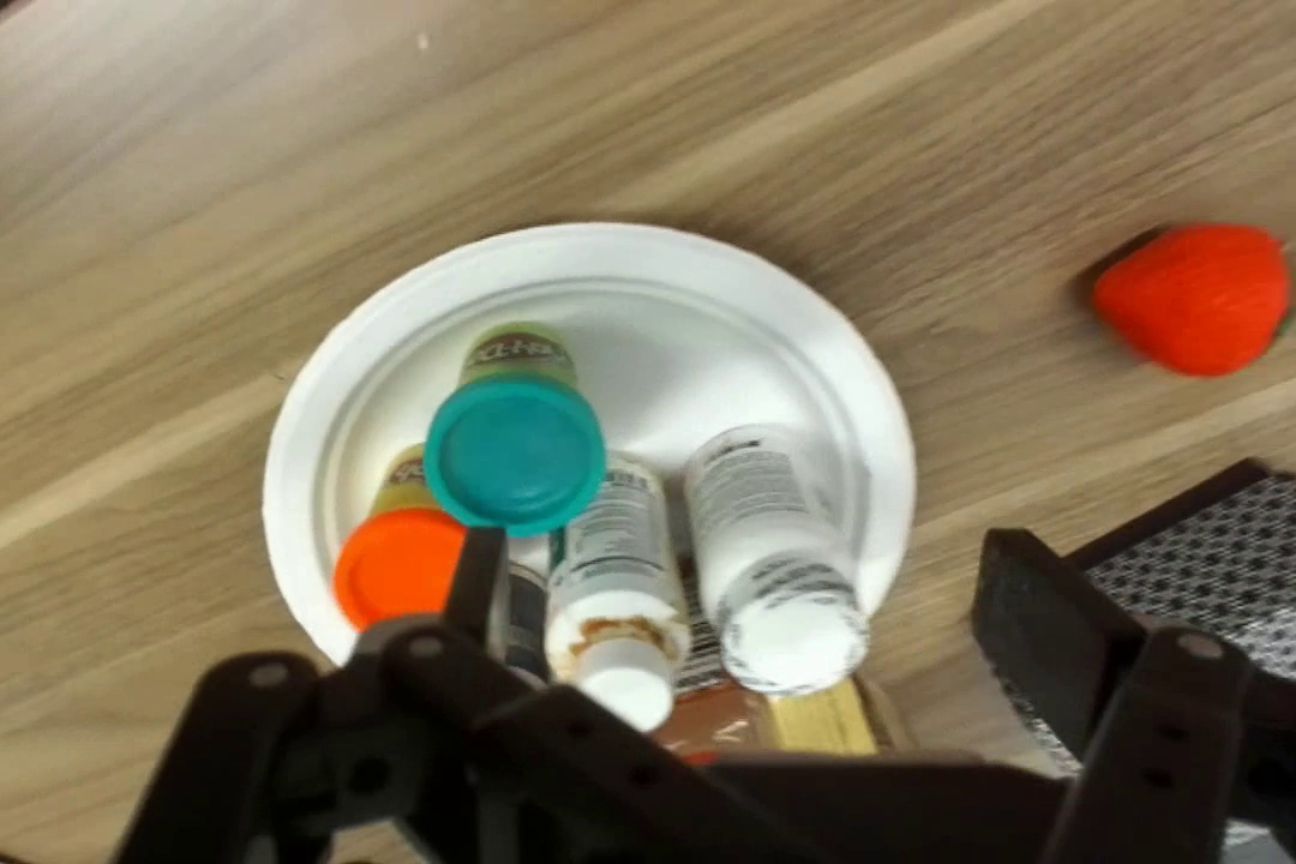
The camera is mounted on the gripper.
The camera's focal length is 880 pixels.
Query: How long is the white bottle @ (760, 475) in reality?
Result: 8.9 cm.
Query: Give me the width of the teal lid, please.
Result: 4.8 cm.
Query: Teleop here, how wide is the white bottle @ (760, 475) so I can set the jaws?
Result: 4.3 cm.
